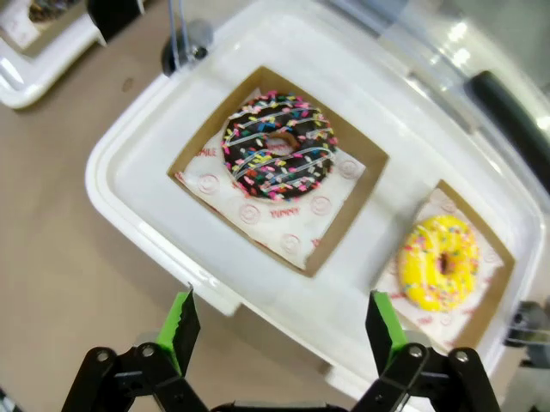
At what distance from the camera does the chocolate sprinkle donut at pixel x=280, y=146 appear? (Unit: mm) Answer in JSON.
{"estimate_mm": 246}
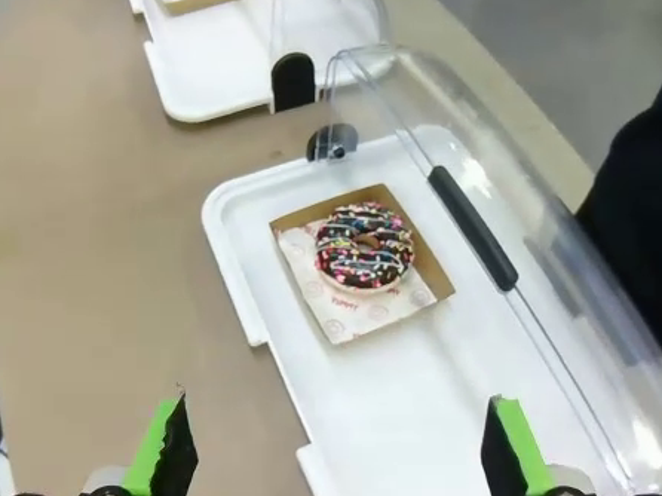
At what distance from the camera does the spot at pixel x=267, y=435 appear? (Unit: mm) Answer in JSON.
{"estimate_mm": 437}
